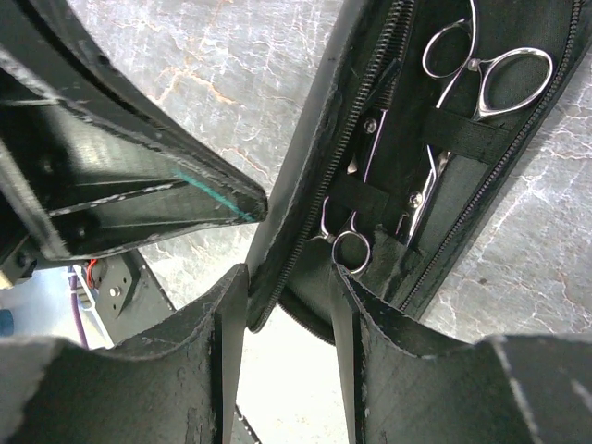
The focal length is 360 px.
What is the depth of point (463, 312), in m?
0.173
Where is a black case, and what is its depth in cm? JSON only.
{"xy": [371, 68], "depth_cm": 12.2}
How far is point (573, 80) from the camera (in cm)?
14.3
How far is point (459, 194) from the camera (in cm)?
17.1
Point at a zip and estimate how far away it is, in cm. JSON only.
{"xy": [556, 83], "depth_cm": 14.2}
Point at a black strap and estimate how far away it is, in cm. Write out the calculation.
Pixel: (475, 141)
Endpoints: (425, 124), (505, 149)
Size in pixels = √((505 − 425)² + (149 − 124)²) = 84 px
Real size ≈ 3.7 cm
Distance = focal length × real size / size in pixels = 360 × 3.7 / 84 = 15.9 cm
